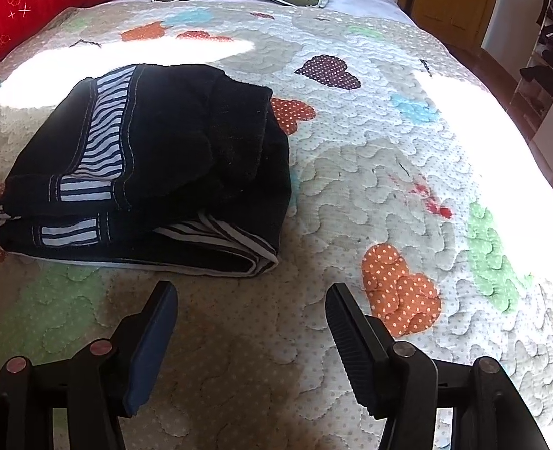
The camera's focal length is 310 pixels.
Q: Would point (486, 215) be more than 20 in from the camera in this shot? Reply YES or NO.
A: NO
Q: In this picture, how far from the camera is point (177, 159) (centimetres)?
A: Around 14.3 cm.
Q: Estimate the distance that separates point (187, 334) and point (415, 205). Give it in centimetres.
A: Roughly 17.3 cm in a straight line.
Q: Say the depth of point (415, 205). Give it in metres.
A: It's 0.208 m away.
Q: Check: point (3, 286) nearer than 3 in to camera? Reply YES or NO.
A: NO
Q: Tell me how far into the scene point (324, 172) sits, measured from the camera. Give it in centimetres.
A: Looks like 21.6 cm.
